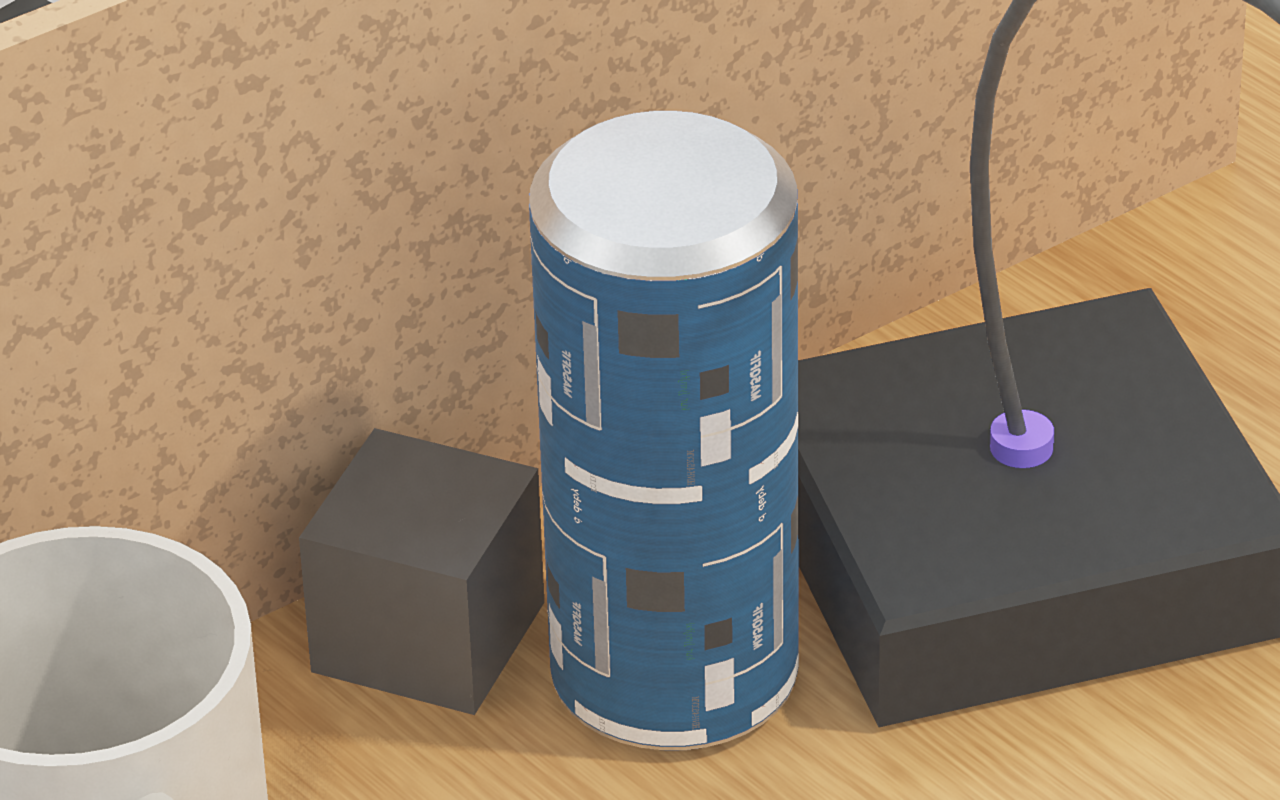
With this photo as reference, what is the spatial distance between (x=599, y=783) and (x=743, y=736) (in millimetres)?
33

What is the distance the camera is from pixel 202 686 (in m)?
0.95

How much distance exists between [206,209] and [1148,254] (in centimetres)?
26.7

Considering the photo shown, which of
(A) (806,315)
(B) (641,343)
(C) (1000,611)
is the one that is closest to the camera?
(B) (641,343)

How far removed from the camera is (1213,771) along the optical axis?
3.300 feet

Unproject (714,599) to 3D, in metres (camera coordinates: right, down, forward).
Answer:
(0.015, 0.041, 0.984)

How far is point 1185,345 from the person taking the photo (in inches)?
42.12

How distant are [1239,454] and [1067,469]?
3.8cm

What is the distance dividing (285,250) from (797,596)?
130 mm

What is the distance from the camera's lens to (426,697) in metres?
1.03

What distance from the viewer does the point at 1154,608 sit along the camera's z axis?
101.8 centimetres

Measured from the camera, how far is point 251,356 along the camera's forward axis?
100.6cm

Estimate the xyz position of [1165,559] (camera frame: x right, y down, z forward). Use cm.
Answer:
(11.1, 3.4, 101.3)

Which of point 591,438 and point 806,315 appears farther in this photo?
point 806,315

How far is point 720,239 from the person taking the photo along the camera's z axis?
3.055 ft

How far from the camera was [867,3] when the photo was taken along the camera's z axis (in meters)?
1.06

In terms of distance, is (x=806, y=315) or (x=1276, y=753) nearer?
(x=1276, y=753)

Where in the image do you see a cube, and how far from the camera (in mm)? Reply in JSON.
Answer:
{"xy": [423, 570], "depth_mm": 1003}
